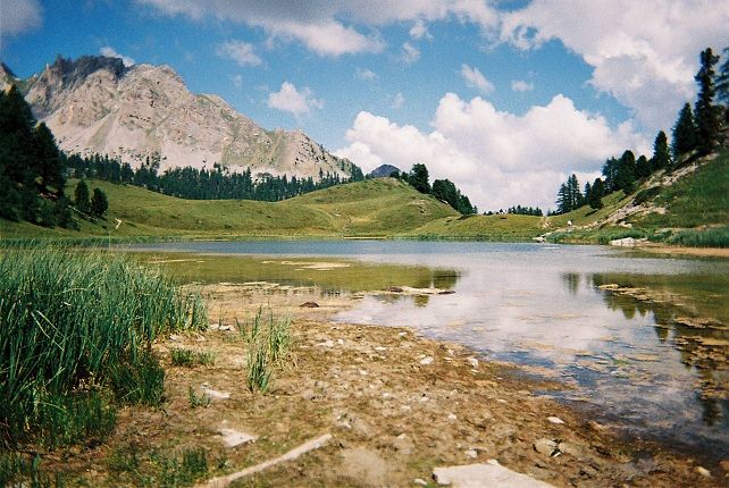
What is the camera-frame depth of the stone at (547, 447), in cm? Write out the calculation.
Opposite edges: (533, 447), (557, 447)
Real size across the view ≈ 34.9 cm
Size in pixels = 557 − 533 = 24 px
Focal length ≈ 460 px
Depth = focal length × real size ÷ size in pixels = 460 × 34.9 ÷ 24 = 668.9 cm
